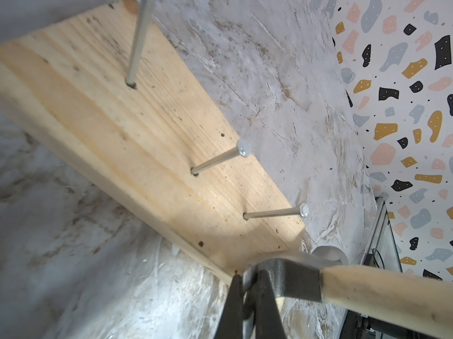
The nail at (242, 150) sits 6.3 cm from the gripper's fingertips.
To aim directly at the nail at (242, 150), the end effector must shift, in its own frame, up.
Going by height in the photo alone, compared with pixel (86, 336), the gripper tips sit higher.
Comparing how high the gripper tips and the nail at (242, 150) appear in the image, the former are lower.
